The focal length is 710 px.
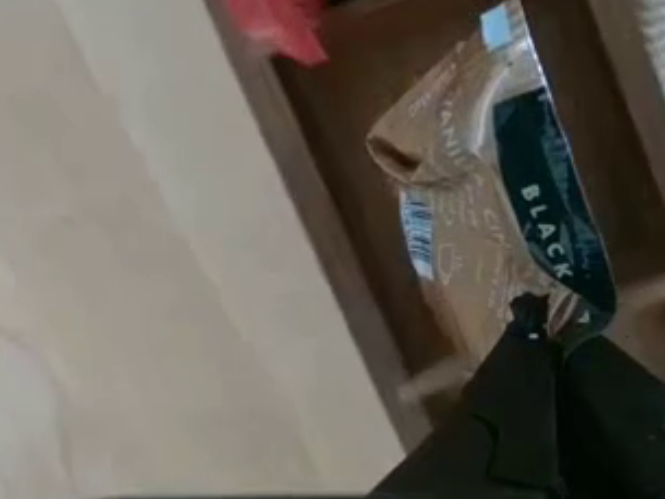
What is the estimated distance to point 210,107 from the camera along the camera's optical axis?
19.2 centimetres

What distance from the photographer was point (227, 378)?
205 millimetres

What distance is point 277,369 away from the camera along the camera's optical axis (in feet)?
0.663

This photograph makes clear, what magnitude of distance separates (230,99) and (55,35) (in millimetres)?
47

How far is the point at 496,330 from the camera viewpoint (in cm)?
10.3

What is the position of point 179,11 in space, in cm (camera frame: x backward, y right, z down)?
(-18.9, -3.8, -6.1)

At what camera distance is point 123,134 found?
0.197m

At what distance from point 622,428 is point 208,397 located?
0.506 feet

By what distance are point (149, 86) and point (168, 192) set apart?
0.028 meters

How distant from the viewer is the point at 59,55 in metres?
0.197

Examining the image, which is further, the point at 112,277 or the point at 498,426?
the point at 112,277

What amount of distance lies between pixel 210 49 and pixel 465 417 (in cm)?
14.3

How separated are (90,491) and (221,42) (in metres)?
0.130

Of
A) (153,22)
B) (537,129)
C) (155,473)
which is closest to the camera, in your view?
(537,129)

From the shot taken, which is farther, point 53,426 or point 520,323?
point 53,426

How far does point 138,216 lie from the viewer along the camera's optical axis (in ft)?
0.658

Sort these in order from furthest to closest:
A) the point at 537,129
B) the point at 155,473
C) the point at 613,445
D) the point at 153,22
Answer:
the point at 155,473 > the point at 153,22 > the point at 537,129 > the point at 613,445

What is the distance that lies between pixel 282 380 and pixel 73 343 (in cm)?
5.7

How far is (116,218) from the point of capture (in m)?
0.202

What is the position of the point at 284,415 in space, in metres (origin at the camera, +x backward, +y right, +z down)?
(-0.204, -0.012, 0.046)

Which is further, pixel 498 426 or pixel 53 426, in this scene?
pixel 53 426

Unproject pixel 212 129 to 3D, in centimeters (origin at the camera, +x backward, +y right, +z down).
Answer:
(-19.3, -3.0, -3.2)

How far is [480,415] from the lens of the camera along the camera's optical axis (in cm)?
7.2
